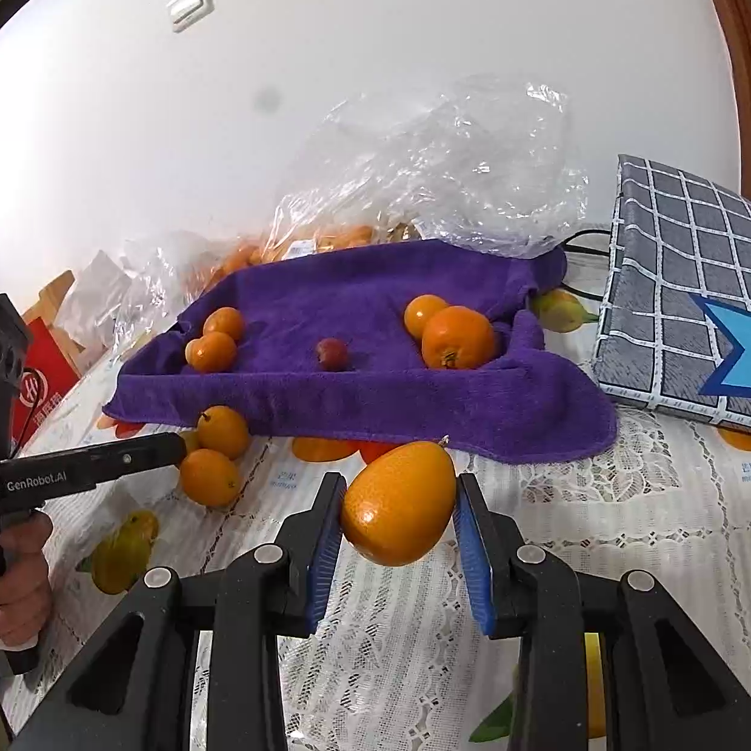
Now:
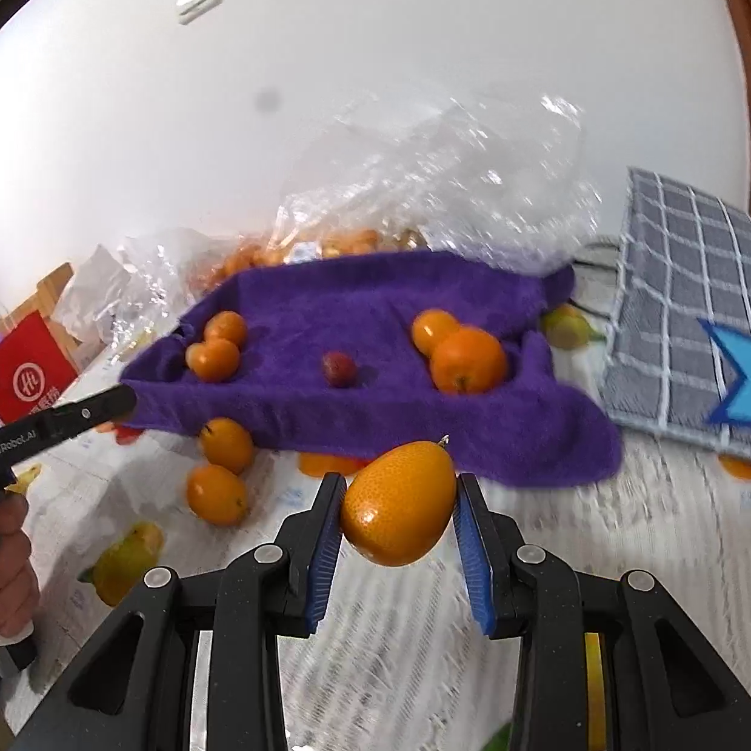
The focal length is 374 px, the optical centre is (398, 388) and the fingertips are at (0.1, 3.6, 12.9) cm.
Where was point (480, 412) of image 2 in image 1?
[469, 387]
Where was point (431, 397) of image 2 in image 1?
[421, 375]
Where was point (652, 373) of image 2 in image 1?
[645, 348]
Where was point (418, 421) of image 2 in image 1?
[407, 397]
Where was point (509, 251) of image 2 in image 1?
[500, 238]
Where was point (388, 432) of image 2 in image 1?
[379, 412]
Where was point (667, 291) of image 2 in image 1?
[658, 270]
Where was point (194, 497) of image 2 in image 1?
[189, 483]
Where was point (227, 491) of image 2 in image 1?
[222, 475]
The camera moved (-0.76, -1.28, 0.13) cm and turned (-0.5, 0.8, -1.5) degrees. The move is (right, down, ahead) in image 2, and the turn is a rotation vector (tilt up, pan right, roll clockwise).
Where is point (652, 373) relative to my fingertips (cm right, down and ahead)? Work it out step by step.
In image 1: (645, 348)
Lens distortion: too large to triangulate
Depth by eye ≈ 17.9 cm
Right of the camera ≈ 14.6 cm
Down from the camera ≈ -0.9 cm
Offset = (right, down, depth) - fingertips = (14.6, -0.9, 17.9) - (0.1, 3.6, 12.9) = (14.5, -4.5, 5.0) cm
Would the fingertips close on that exact spot? no
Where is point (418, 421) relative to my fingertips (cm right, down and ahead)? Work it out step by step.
In image 1: (407, 397)
Lens distortion: small
Without the rotation = (407, 397) rotated by (0.5, -0.8, 1.5) degrees = (402, 394)
Parallax in y = 394 - 421 = -27 px
Pixels from centre = 394 - 388 = 6 px
Depth = (focal length × move down - pixels from centre × move ahead) / parallax = (374 × (-1.28) - 6 × 0.13) / (-27) = (-478.72 - 0.78) / (-27) = -479.5 / (-27) = 17.8 cm
Right of the camera = (x - centre x) × depth / focal length = (418 - 398) × 17.8 / 374 = 1.0 cm
Down from the camera = (y - centre y) × depth / focal length = (421 - 388) × 17.8 / 374 = 1.6 cm
Offset = (right, down, depth) - fingertips = (1.0, 1.6, 17.8) - (0.1, 3.6, 12.9) = (0.9, -2.0, 4.9) cm
Would the fingertips close on that exact spot? no
